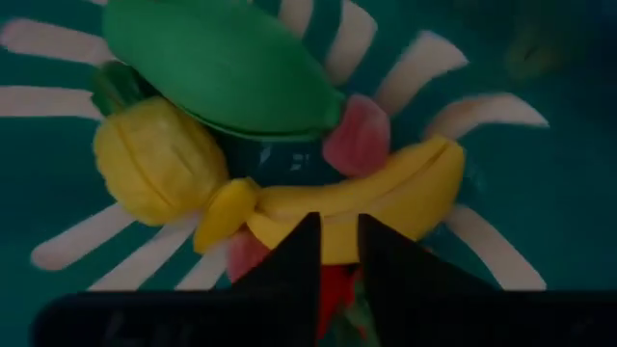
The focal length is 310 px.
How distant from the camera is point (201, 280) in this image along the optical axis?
0.157 metres

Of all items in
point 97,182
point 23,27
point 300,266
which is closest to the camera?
point 300,266

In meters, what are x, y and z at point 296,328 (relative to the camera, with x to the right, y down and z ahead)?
(-0.002, 0.024, 0.049)

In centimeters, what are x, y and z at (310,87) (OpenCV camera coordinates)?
(0.0, -3.5, 12.0)

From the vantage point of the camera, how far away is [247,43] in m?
0.110

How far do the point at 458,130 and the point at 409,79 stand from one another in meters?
0.032

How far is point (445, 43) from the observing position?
0.131 metres

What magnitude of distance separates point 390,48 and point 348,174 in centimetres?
5.8

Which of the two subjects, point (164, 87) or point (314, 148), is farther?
point (314, 148)

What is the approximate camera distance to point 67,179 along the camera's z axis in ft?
0.463

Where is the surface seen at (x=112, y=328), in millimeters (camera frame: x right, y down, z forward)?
(-23, 17, 36)

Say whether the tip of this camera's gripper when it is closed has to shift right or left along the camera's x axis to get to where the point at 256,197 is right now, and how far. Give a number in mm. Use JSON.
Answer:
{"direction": "left", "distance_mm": 34}

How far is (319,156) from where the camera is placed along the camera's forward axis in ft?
0.490

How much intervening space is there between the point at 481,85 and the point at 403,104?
33 millimetres

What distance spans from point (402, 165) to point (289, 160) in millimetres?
54

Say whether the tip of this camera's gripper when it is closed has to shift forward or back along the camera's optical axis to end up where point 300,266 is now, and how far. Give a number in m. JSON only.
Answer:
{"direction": "back", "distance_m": 0.042}

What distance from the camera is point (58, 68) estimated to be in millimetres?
132

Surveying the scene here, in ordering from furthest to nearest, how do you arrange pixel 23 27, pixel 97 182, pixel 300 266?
pixel 97 182 > pixel 23 27 > pixel 300 266

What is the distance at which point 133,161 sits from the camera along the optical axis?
0.426 feet

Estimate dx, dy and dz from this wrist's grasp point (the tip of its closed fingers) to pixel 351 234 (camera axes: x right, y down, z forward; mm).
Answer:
(6, 4, 14)

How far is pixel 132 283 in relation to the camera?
13.8 cm

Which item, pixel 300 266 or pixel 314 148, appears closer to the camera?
pixel 300 266

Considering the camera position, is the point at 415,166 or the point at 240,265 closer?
the point at 415,166

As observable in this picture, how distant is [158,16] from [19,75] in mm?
67

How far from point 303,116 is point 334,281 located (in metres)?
0.070

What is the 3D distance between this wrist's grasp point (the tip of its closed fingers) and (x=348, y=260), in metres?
0.024

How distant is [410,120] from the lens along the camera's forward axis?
0.464 feet
